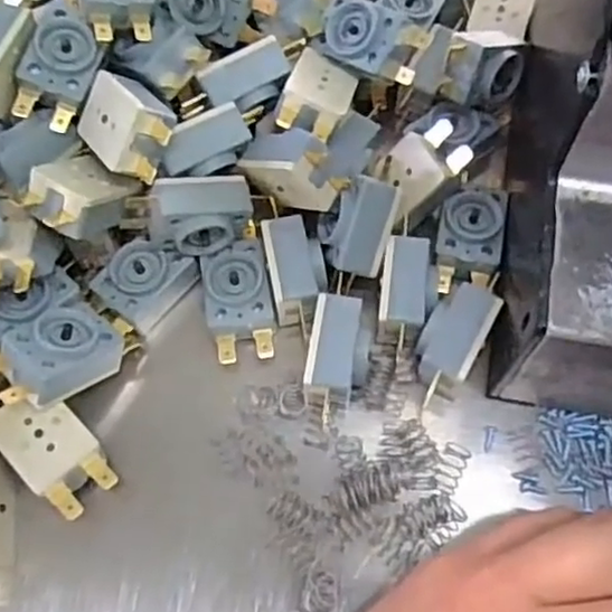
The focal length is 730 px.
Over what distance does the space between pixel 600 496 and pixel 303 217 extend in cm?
15.3

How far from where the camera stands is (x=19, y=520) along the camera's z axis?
278 millimetres

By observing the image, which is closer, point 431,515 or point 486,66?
point 431,515

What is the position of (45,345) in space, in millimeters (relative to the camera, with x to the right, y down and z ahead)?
(-93, 14, 262)

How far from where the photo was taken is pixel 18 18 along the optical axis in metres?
0.277

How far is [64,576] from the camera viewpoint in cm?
27.2

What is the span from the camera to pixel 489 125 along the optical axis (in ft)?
1.044

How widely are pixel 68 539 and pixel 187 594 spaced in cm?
4.9

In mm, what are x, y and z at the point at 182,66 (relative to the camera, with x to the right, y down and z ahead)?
(-49, -95, 287)

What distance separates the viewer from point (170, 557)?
27.3 cm

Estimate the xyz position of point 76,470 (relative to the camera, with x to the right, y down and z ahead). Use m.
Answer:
(-0.082, 0.058, 0.266)

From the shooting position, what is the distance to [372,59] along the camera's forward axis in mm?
293

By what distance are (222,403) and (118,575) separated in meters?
0.072

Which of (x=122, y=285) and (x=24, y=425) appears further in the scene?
(x=122, y=285)

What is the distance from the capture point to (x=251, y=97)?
29.3 centimetres

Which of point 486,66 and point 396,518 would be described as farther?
point 486,66

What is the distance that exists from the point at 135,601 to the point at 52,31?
0.214 m

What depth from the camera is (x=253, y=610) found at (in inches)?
10.30

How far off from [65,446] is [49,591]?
0.171 ft

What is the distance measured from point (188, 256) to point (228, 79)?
73 millimetres

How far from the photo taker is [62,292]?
296mm
